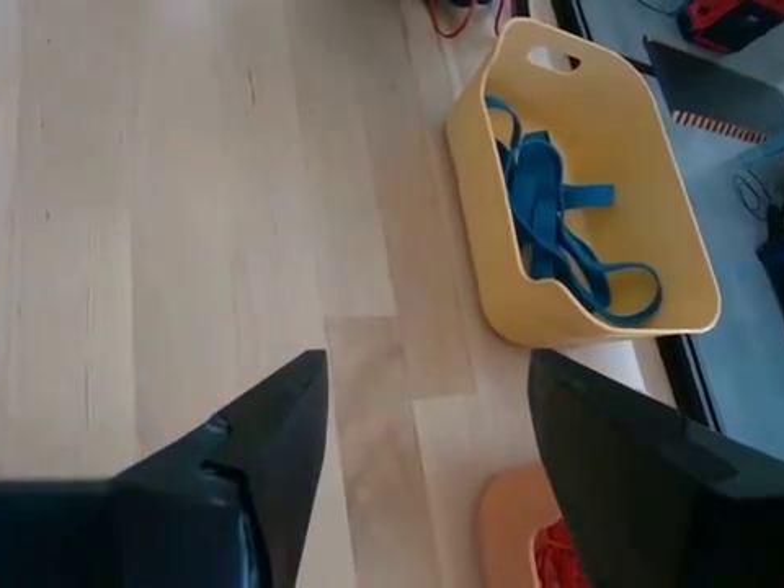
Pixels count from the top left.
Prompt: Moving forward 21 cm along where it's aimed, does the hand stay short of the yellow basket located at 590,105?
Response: Yes.

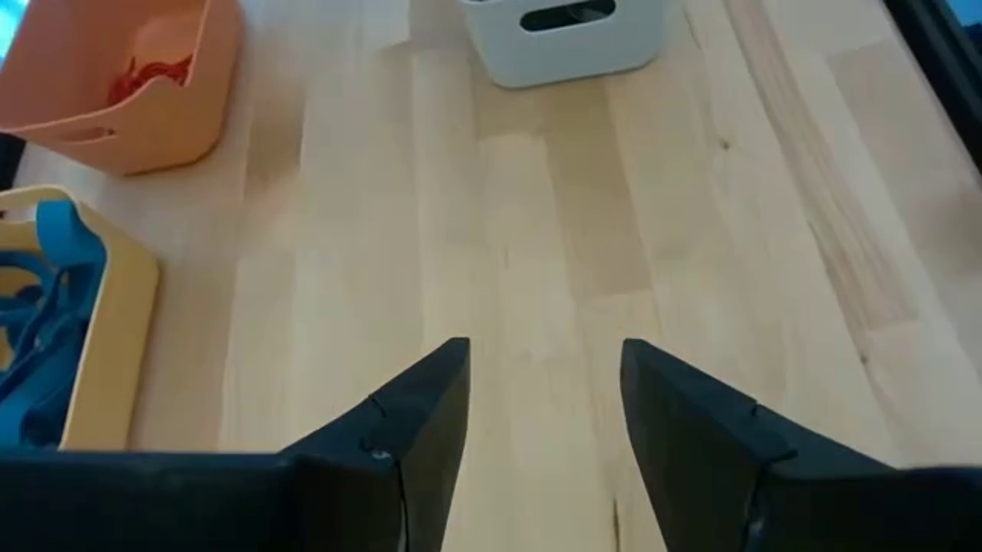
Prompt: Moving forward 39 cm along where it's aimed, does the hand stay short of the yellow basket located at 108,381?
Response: No.

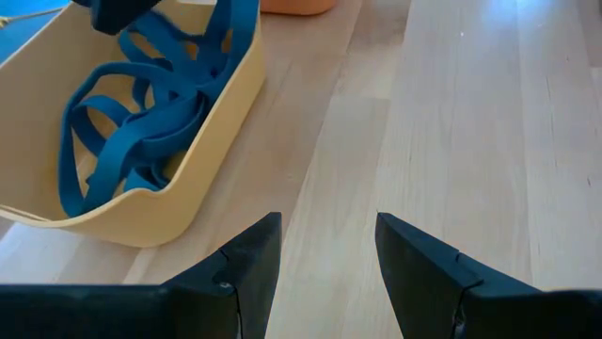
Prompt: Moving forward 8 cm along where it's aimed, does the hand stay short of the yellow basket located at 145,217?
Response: No.

